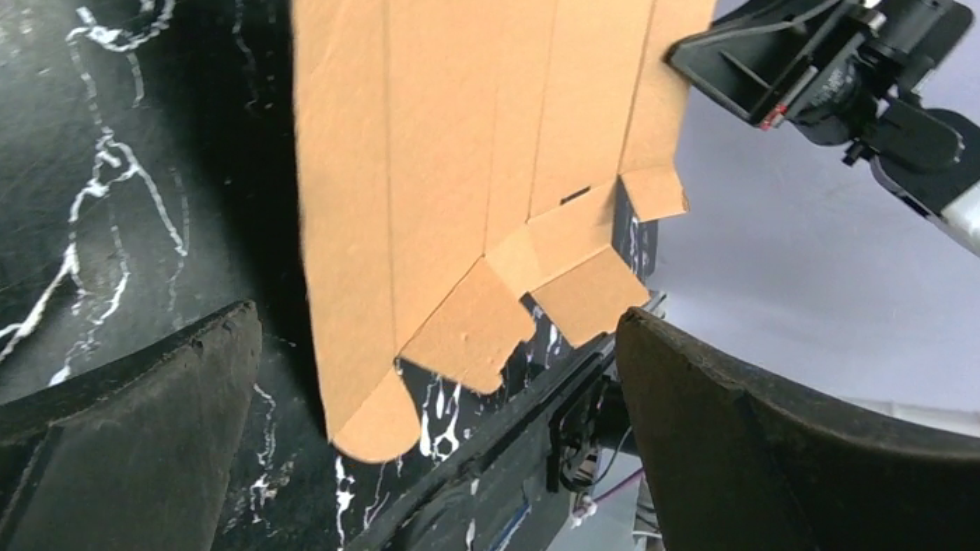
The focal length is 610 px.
> How far in front of the end effector tip, along its axis, is the paper box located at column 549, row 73 in centimeters?
About 18.9 cm, forward only.
> Which way is the paper box from the fingertips, left or right, and how far in centimeters?
Just about 5.7 cm right.
